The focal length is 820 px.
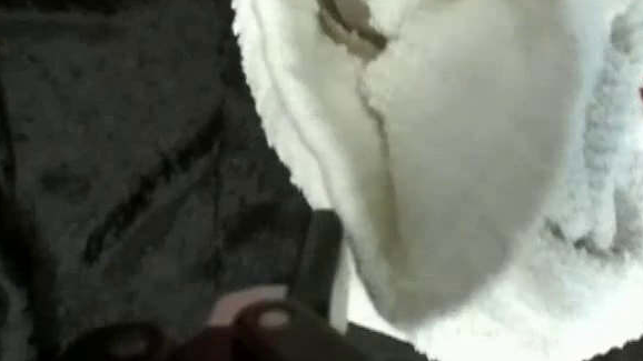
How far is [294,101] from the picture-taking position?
6.50 inches

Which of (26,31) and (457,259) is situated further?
(26,31)

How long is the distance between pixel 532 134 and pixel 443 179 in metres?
0.021

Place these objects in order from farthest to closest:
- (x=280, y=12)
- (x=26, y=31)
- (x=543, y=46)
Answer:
(x=26, y=31) → (x=280, y=12) → (x=543, y=46)

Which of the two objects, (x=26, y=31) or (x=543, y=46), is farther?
(x=26, y=31)

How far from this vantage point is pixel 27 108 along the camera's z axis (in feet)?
1.015

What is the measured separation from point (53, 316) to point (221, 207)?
82mm

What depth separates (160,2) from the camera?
29.3cm

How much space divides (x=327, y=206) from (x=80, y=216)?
0.183m

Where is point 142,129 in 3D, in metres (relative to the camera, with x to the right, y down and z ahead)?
(-0.065, -0.019, 0.311)

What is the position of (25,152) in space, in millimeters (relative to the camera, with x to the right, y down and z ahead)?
(-109, -11, 317)

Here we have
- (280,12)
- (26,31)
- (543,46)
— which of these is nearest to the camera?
(543,46)

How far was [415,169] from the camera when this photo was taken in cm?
16.3

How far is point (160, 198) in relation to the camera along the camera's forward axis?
0.321 meters

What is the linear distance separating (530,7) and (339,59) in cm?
4.3

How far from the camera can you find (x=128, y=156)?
315mm

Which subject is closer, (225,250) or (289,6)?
(289,6)

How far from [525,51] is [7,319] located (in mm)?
237

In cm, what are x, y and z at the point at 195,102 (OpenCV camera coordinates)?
(-4.6, -2.9, 30.6)

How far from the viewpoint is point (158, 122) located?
30.9 cm

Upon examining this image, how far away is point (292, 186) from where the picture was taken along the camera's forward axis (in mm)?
317

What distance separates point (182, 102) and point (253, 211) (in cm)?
5.0

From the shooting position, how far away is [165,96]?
1.003ft
